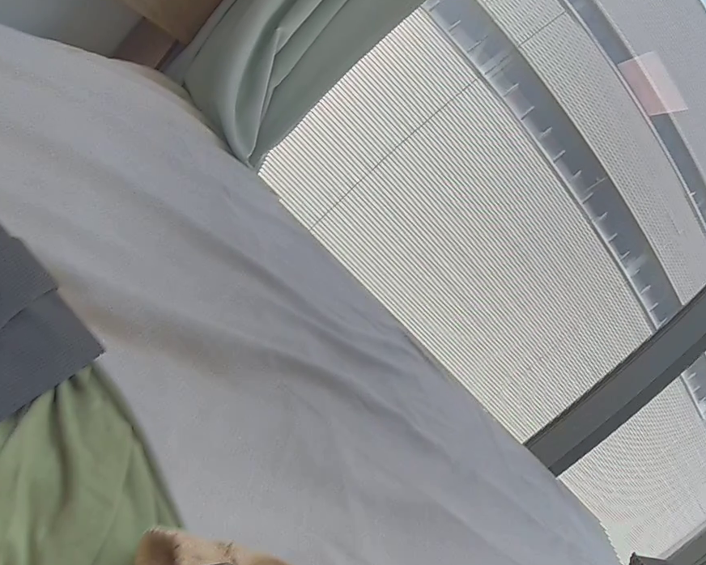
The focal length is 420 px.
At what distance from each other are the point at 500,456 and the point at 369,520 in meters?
0.623

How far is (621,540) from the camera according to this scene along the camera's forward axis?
4.178 ft

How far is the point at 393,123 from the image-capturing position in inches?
43.82

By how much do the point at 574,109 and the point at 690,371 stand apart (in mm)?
967

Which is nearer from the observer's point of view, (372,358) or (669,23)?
(372,358)

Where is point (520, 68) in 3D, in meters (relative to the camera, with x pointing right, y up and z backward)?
(0.443, 0.618, -1.073)

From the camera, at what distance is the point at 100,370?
0.187m

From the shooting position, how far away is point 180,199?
1.572 feet

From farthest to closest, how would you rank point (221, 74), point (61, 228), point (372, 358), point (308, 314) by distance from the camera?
point (221, 74) → point (372, 358) → point (308, 314) → point (61, 228)

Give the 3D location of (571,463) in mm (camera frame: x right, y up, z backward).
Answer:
(736, -603, -1205)

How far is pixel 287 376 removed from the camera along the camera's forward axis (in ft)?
1.215

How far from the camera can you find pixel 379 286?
1.185m

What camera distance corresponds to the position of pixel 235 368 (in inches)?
12.42

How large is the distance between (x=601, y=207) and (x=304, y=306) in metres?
1.027

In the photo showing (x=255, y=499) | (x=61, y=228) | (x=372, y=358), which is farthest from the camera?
(x=372, y=358)

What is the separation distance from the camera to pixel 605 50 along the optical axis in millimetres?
1045

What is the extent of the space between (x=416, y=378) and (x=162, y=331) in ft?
1.846

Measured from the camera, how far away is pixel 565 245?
45.65 inches

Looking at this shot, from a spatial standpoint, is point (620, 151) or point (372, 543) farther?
point (620, 151)

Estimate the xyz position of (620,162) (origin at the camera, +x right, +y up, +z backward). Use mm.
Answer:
(787, 395, -1105)

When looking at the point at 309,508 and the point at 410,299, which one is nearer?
the point at 309,508

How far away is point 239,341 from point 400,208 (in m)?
0.864

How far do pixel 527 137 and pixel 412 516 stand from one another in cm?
107.9
